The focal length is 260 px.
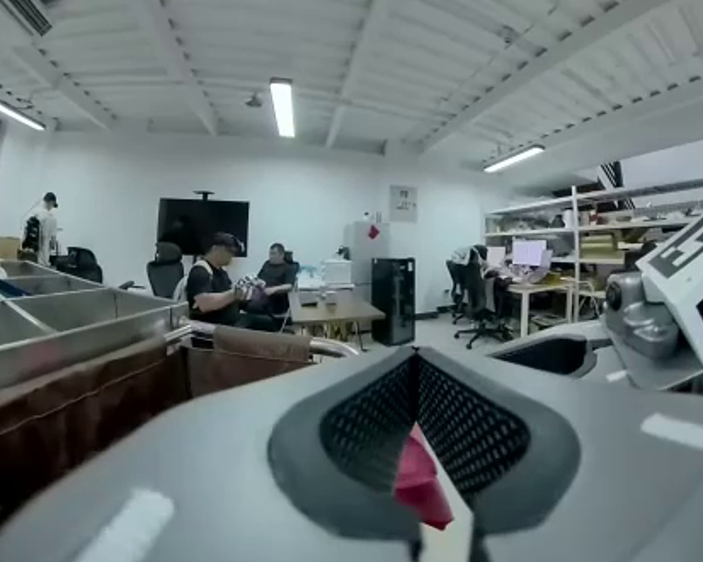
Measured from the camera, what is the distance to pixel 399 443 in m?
0.102

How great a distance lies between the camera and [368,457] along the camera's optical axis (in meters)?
0.086

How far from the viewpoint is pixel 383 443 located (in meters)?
0.094

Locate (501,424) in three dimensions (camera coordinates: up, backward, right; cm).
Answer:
(-4.2, -6.1, 3.8)

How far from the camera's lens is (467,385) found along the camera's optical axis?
74 mm

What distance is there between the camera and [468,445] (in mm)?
75

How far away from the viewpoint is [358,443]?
8.2 centimetres

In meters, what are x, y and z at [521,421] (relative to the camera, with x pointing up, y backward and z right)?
(-0.038, -0.054, 0.040)

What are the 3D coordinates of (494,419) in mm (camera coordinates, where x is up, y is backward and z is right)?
(-41, -63, 37)

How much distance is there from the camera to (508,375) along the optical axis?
0.251ft

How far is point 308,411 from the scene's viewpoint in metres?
0.072

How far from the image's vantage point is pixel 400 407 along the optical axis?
0.103m
